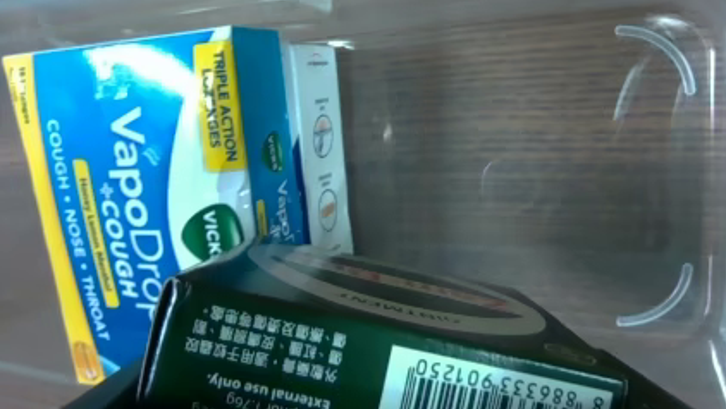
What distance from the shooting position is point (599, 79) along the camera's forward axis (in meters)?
0.179

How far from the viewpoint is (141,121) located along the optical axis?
0.523 ft

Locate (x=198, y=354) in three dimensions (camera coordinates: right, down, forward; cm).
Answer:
(-2.2, 2.0, 7.9)

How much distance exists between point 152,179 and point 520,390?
0.407 feet

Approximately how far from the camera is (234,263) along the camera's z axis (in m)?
0.099

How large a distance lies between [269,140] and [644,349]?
14.5 cm

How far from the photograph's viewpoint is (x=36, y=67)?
0.558 feet

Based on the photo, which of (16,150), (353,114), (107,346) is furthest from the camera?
(16,150)

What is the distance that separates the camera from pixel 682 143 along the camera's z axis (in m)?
0.173

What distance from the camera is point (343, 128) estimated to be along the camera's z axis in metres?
0.219

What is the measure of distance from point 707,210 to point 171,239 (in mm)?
167

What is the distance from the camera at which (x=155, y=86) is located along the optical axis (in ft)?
0.509

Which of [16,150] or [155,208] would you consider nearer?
[155,208]

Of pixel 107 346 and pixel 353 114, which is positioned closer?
pixel 107 346

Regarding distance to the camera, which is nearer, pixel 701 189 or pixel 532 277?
pixel 701 189

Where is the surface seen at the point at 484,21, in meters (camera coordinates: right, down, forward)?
(0.043, -0.064, 0.189)

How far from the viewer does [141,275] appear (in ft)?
0.572

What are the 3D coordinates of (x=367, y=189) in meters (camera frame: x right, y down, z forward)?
(0.002, -0.006, 0.221)

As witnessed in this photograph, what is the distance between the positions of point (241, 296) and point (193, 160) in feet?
0.287

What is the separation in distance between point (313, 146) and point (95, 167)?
0.067m

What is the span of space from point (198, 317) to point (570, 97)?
149mm

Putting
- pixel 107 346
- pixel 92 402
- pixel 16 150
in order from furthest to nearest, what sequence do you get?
pixel 16 150 > pixel 107 346 > pixel 92 402

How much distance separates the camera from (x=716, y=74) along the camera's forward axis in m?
0.165
